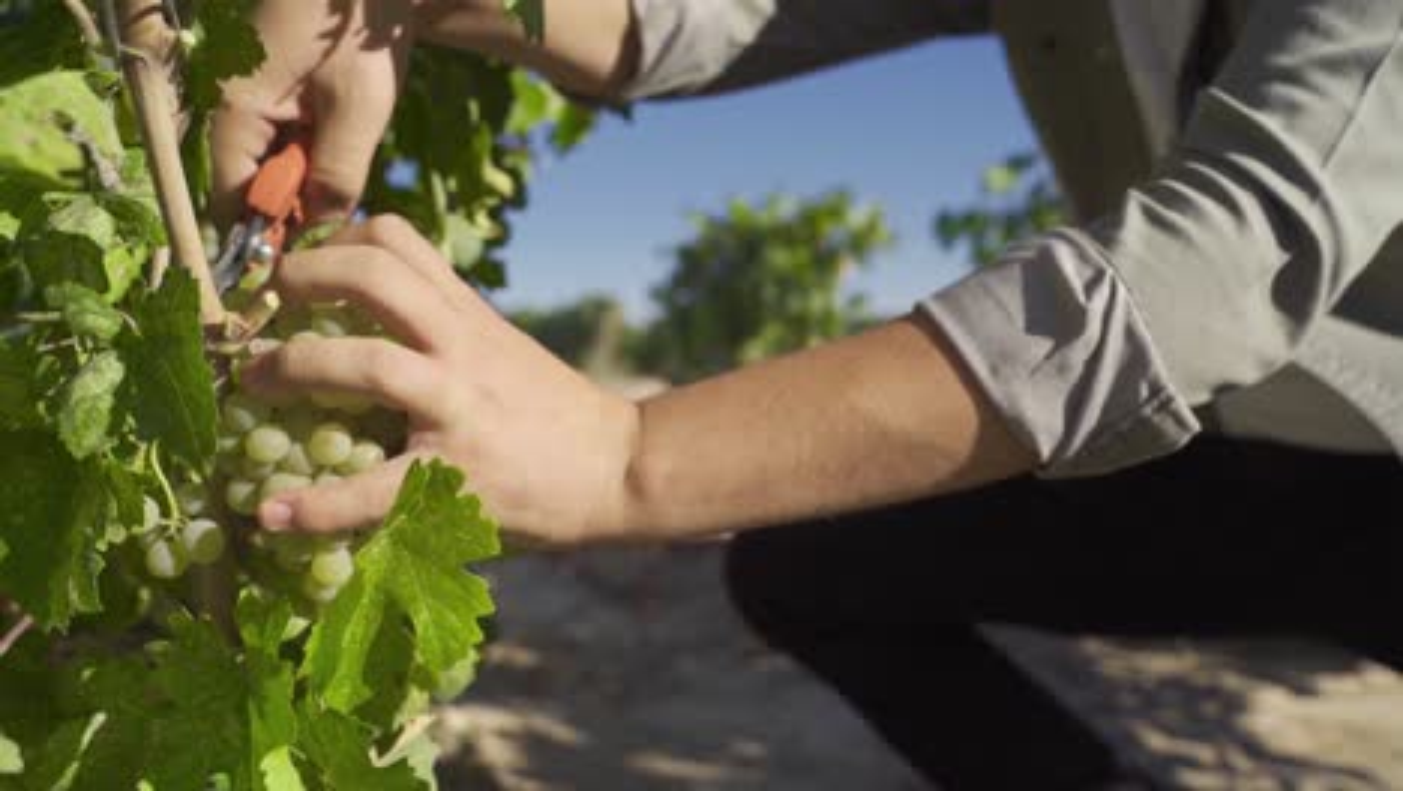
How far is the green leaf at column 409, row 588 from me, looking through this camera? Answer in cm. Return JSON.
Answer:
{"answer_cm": 99.8}
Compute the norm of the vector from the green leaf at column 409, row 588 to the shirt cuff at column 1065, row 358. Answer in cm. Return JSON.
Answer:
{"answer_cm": 34.0}
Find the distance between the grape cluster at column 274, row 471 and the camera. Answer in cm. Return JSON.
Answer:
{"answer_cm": 105.2}
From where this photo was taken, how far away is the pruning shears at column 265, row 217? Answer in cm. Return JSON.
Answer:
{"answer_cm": 117.1}
